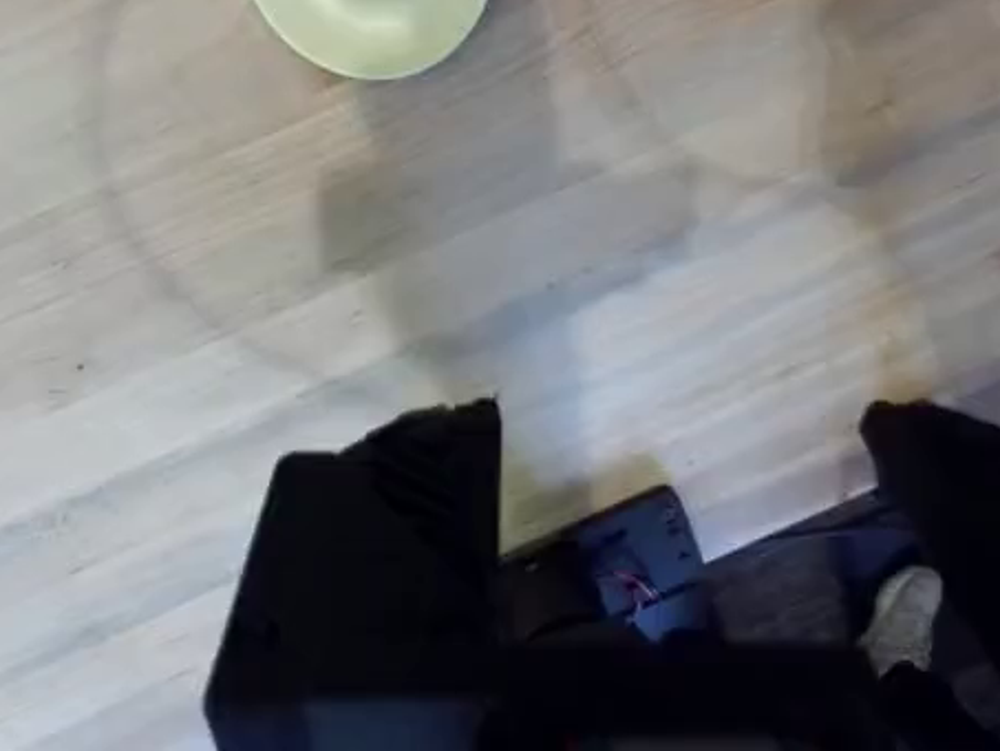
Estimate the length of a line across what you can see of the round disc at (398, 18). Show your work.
Real size ~ 10.0 cm
Opposite edges: (263, 18), (480, 18)
Size in the image = 480 - 263 = 217 px
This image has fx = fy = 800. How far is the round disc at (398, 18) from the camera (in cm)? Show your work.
Depth = focal length * real size / size in the image = 800 * 10.0 / 217 = 36.9 cm
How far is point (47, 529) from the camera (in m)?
0.45
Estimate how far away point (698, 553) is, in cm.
51.4
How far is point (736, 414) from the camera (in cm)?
49.2
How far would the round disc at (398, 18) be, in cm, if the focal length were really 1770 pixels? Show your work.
Depth = focal length * real size / size in the image = 1770 * 10.0 / 217 = 81.6 cm
